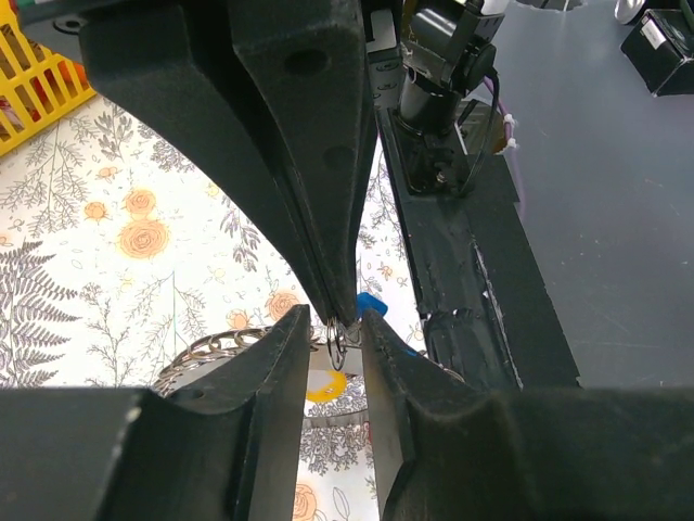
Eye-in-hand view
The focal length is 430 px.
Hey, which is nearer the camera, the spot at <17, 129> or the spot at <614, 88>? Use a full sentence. Comparing the spot at <17, 129> and the spot at <614, 88>, the smaller distance from the camera belongs to the spot at <17, 129>.
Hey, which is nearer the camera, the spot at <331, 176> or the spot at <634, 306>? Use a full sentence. Comparing the spot at <331, 176> and the spot at <634, 306>, the smaller distance from the camera belongs to the spot at <331, 176>.
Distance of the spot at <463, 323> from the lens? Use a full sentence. The image puts the spot at <463, 323> at a depth of 36.6 cm.
